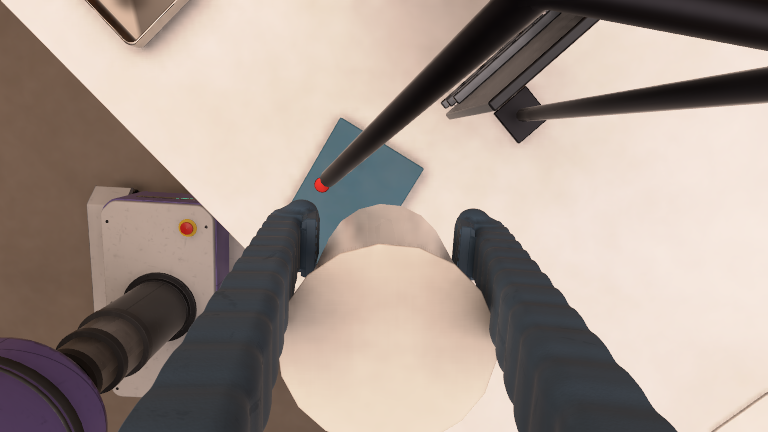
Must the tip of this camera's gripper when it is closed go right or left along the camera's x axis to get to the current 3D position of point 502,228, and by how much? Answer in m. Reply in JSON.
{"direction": "right", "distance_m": 0.074}

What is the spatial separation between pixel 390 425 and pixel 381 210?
133 millimetres

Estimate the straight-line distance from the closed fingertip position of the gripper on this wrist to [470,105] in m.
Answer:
0.13

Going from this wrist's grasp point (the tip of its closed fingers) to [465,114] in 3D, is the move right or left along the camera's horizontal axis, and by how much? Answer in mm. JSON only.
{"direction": "right", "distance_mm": 67}

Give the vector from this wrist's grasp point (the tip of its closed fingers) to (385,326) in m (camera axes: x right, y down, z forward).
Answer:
(-0.001, 0.032, -0.110)

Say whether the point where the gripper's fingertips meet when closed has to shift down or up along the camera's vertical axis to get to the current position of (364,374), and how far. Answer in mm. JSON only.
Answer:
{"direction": "down", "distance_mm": 55}

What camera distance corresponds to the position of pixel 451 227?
564mm

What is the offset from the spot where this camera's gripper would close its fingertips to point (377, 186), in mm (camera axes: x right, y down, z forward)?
(-10, -53, 239)

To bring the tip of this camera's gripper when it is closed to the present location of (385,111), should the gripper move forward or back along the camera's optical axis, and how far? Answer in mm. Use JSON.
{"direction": "back", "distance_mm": 82}

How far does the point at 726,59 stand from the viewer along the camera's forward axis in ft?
1.73

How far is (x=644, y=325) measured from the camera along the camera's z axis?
1.940 ft

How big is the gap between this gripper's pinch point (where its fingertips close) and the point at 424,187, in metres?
0.26

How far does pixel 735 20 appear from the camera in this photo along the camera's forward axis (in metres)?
0.12

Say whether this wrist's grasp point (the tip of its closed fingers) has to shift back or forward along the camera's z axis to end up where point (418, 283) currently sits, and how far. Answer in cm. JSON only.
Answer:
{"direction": "back", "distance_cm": 11.3}

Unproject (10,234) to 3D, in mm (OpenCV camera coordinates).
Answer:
(-1185, 59, 1384)

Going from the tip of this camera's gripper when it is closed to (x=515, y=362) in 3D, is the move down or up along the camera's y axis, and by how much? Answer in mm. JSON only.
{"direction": "down", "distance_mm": 30}

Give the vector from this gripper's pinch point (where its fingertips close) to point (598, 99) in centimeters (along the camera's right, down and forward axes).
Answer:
(16.2, -10.6, 3.1)

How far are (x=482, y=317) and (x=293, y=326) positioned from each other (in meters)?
0.08

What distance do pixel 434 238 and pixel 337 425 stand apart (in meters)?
0.11

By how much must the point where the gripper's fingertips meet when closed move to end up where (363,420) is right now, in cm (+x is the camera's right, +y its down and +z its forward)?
(-1.1, 7.8, -10.1)
